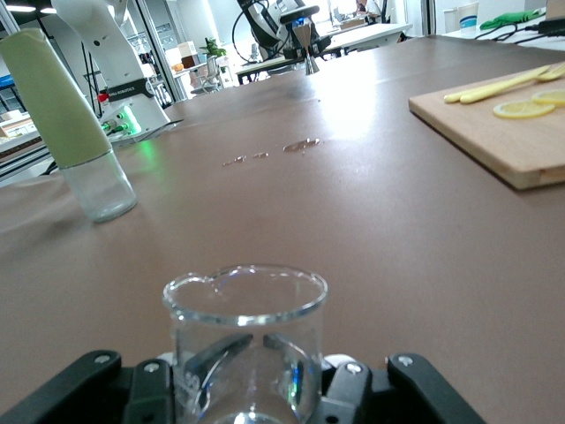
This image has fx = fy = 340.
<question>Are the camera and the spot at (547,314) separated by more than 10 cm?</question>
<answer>yes</answer>
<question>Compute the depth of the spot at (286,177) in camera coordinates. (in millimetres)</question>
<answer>approx. 438 mm</answer>
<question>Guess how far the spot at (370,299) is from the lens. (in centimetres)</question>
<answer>approx. 21.9 cm</answer>
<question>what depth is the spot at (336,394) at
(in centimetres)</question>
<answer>approx. 10.4 cm</answer>
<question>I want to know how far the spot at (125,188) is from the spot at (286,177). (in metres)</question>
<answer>approx. 0.229 m</answer>
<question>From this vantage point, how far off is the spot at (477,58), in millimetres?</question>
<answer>approx. 786 mm</answer>
